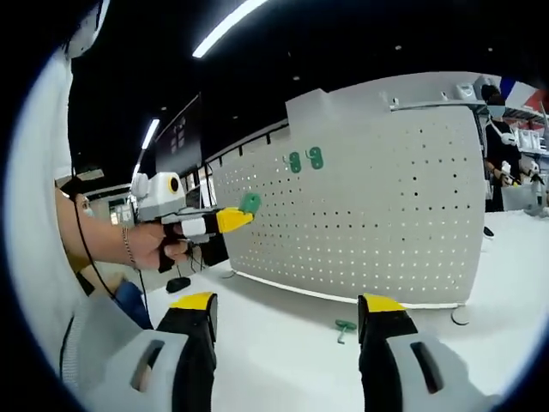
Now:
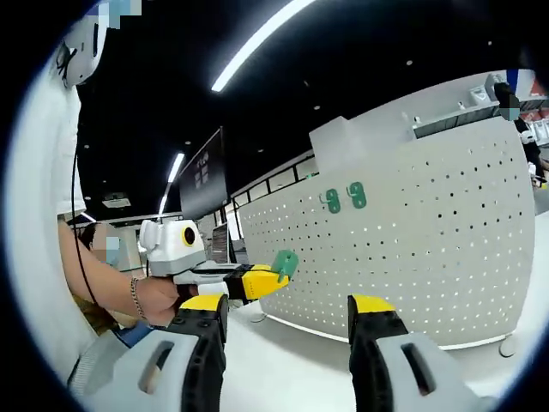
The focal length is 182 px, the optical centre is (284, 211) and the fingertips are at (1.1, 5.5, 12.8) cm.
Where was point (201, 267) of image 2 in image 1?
[182, 211]
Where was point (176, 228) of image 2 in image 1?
[164, 178]
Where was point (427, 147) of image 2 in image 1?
[389, 121]
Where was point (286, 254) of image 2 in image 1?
[251, 197]
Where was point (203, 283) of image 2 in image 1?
[186, 220]
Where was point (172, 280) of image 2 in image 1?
[160, 221]
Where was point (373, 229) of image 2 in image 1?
[330, 188]
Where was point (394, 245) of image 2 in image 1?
[346, 203]
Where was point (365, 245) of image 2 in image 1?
[321, 202]
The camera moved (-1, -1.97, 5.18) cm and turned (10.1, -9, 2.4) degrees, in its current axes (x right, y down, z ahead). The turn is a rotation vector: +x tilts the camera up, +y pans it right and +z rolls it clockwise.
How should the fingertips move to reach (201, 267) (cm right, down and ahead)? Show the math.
Match in image 1: (182, 211)
Lens distortion: too large to triangulate
Estimated depth ≈ 22.1 cm
Right of the camera ≈ -11.4 cm
Down from the camera ≈ 7.7 cm
From the fingertips = (right, down, depth) − fingertips = (-11.4, 7.7, 22.1) − (1.1, 5.5, 12.8) = (-12.5, 2.2, 9.3) cm
Would the fingertips close on that exact spot? no
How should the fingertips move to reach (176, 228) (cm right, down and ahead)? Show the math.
Match in image 1: (164, 178)
Lens distortion: too large to triangulate
Estimated depth ≈ 19.8 cm
Right of the camera ≈ -13.6 cm
Down from the camera ≈ 2.2 cm
From the fingertips = (right, down, depth) − fingertips = (-13.6, 2.2, 19.8) − (1.1, 5.5, 12.8) = (-14.7, -3.3, 7.0) cm
Would the fingertips close on that exact spot? no
